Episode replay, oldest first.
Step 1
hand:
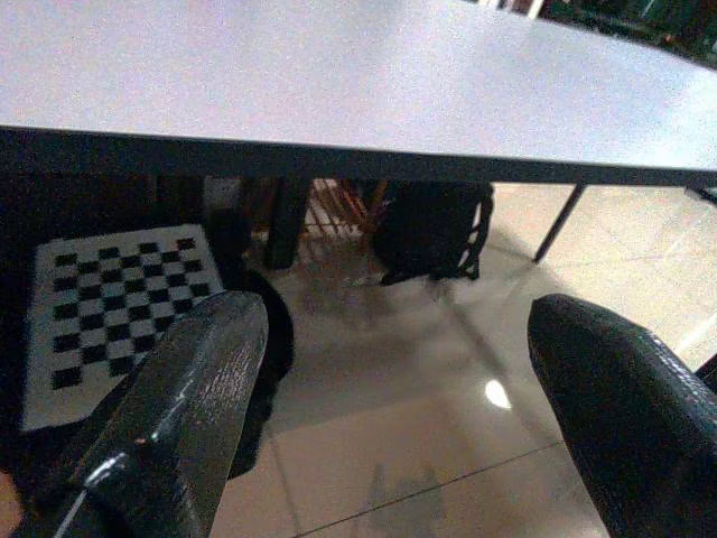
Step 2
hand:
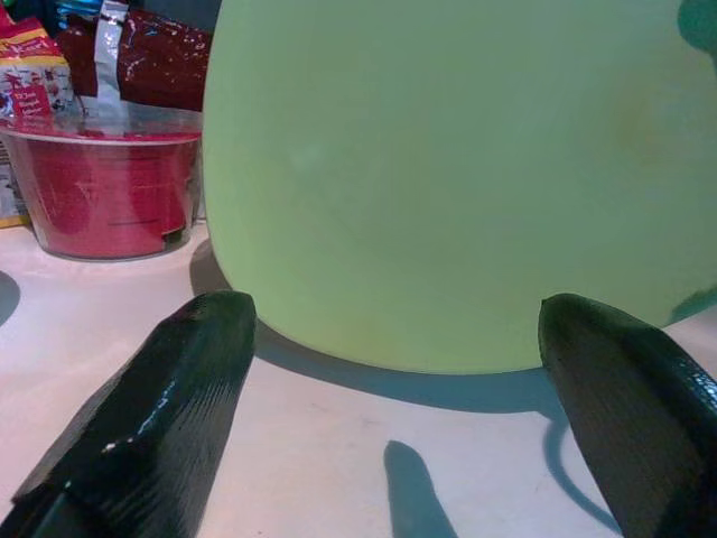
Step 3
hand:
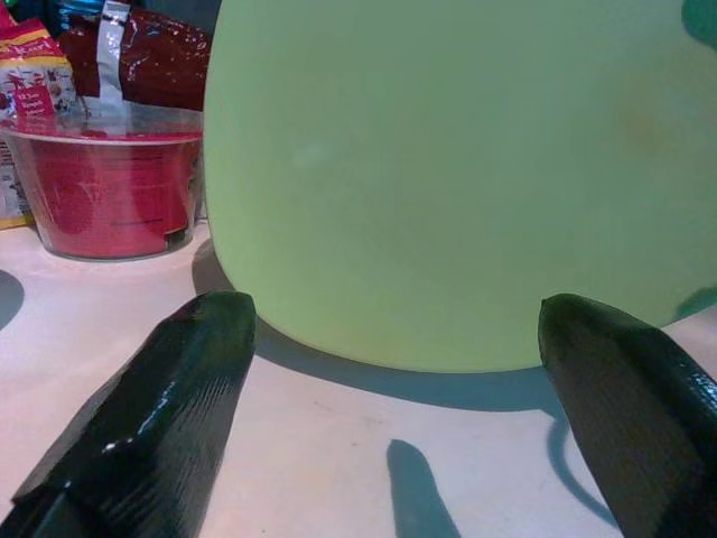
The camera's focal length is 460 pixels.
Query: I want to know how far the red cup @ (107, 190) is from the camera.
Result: 30.0 cm
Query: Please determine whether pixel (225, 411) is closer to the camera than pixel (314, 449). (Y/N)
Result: Y
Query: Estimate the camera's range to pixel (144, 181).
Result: 31.0 cm
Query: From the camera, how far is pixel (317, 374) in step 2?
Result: 21.0 cm
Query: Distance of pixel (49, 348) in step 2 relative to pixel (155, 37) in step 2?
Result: 29.2 cm
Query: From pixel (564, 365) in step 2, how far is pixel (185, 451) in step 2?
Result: 7.2 cm
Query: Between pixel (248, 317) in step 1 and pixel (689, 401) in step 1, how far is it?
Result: 7.3 cm
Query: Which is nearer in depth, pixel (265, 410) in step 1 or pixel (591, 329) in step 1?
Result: pixel (591, 329) in step 1
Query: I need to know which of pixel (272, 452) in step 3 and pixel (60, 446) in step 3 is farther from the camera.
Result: pixel (272, 452) in step 3
